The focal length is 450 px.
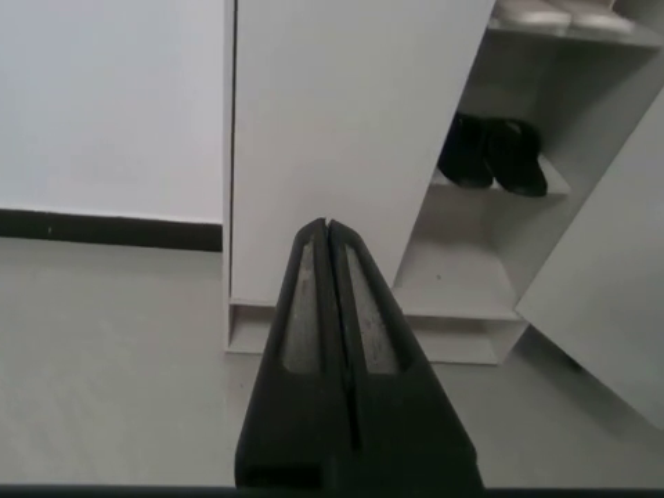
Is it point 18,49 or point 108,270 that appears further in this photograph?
point 108,270

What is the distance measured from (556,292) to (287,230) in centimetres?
36.1

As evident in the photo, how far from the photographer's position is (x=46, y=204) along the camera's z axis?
724 mm

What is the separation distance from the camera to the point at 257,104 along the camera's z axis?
408 millimetres

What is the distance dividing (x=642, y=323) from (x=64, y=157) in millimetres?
808

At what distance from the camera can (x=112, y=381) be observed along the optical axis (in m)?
0.60

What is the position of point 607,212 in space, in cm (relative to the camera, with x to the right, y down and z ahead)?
(30.4, -4.1, 53.4)

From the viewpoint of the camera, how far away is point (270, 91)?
15.82 inches

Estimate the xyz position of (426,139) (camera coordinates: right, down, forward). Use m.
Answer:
(0.091, -0.108, 0.458)

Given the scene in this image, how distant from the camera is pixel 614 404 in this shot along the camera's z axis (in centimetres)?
73.7

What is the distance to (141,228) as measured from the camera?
76.5 centimetres

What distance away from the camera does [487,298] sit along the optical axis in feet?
2.26

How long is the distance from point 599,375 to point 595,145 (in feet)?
0.93

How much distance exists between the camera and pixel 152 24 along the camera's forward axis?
57.4 centimetres

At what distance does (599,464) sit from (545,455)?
2.92 inches

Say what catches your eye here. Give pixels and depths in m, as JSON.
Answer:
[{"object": "closed door", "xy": [332, 125], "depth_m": 0.433}]

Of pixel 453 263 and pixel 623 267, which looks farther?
pixel 453 263

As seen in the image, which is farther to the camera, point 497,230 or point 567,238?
point 497,230
